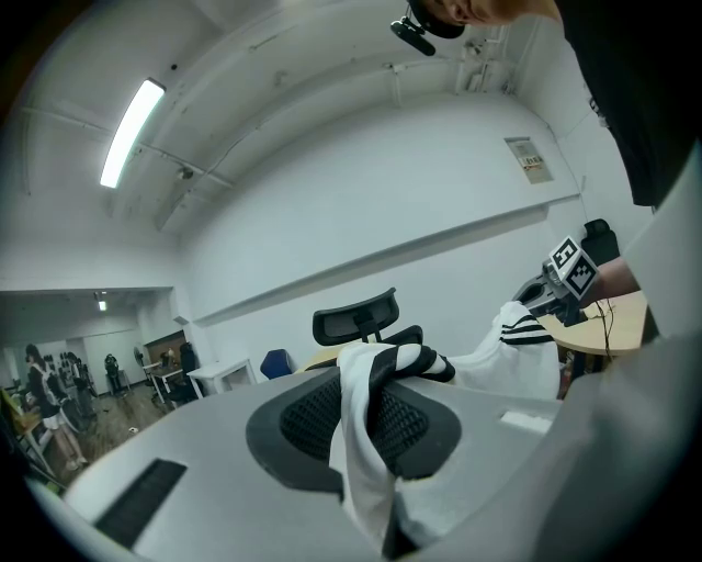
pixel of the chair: [353, 322]
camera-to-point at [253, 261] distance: 5.7 ft.
